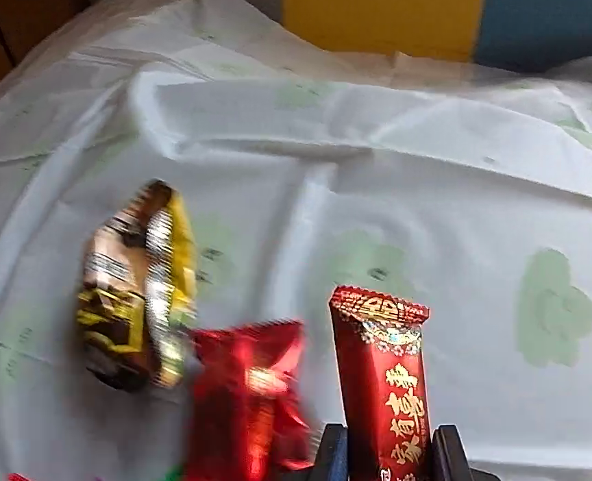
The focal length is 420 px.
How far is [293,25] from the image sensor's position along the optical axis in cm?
77.3

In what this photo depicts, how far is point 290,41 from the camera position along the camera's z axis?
0.701 meters

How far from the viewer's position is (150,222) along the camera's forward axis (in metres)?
0.202

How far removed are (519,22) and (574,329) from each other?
0.662 meters

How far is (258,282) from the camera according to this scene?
212 millimetres

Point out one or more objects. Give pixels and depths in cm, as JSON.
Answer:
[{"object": "dark red candy bar", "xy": [387, 423], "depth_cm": 10.7}, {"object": "red packet", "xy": [248, 403], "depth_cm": 15.8}]

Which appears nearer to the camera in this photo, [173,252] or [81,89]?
[173,252]

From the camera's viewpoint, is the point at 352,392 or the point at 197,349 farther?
the point at 197,349

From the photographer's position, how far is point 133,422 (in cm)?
17.7

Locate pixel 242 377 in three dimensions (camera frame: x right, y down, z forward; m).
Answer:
(-0.023, 0.054, 0.165)

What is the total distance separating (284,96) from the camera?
31.2cm

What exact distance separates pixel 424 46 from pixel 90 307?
73.3cm

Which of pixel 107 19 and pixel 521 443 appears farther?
pixel 107 19

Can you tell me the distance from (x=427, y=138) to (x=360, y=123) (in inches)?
1.80

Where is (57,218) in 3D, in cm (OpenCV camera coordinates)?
(-17.0, -2.3, 26.6)

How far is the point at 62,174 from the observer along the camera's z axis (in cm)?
30.4

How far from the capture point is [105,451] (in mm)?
170

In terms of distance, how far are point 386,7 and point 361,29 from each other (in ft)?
0.215
